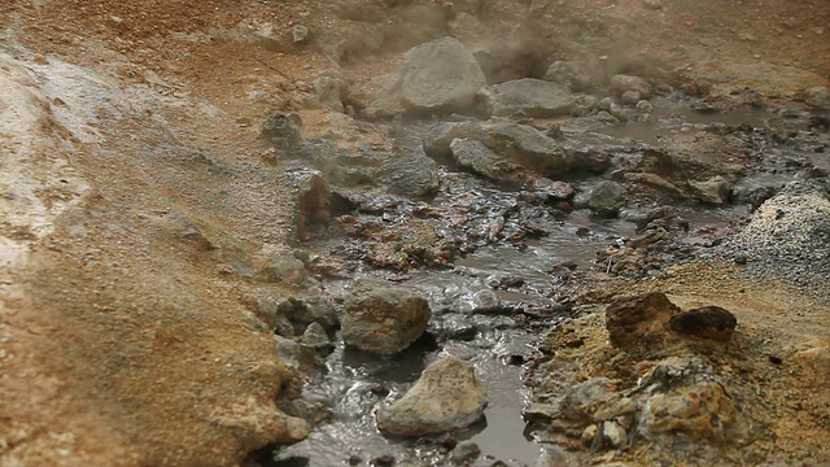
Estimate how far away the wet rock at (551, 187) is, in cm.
655.7
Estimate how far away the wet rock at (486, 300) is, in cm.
497.3
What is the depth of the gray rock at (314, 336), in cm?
444.9
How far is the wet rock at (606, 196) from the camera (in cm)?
629.1
